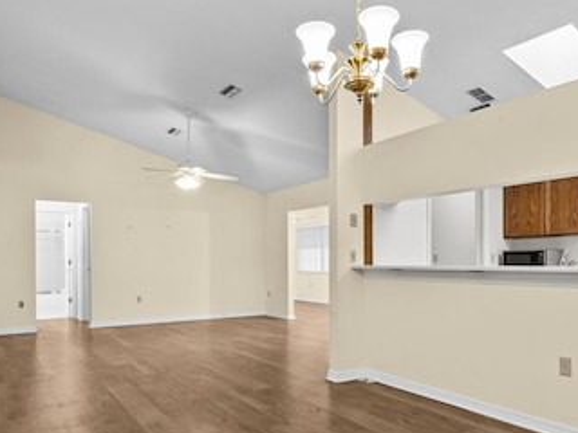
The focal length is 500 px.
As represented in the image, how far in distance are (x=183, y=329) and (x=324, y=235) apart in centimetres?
523

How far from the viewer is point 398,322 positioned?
4420 millimetres

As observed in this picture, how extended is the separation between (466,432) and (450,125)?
228cm

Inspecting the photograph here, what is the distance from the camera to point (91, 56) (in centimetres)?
584

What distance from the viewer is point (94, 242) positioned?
8733mm

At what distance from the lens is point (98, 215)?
29.0ft

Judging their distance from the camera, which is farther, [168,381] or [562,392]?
[168,381]

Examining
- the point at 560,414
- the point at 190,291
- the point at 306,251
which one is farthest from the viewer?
the point at 306,251

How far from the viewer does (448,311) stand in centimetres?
393

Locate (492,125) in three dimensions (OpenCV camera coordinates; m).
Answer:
(1.47, -0.64, 3.59)

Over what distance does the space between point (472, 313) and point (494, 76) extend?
89.3 inches

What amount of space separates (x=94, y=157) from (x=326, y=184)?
157 inches

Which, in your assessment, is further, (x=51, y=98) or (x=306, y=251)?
(x=306, y=251)

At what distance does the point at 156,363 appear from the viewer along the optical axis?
558 cm

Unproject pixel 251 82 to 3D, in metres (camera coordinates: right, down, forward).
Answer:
(-0.39, -1.44, 5.60)

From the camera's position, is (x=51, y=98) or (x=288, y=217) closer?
(x=51, y=98)

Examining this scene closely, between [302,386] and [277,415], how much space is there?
85 cm

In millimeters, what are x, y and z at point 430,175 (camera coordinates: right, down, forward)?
(1167, -315, 4074)

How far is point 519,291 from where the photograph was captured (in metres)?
3.40

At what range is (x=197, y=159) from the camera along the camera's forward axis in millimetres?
9091

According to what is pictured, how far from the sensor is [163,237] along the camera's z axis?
9421 mm

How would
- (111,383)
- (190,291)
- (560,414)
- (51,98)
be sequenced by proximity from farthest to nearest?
(190,291), (51,98), (111,383), (560,414)

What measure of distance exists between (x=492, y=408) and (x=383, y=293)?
4.60 ft
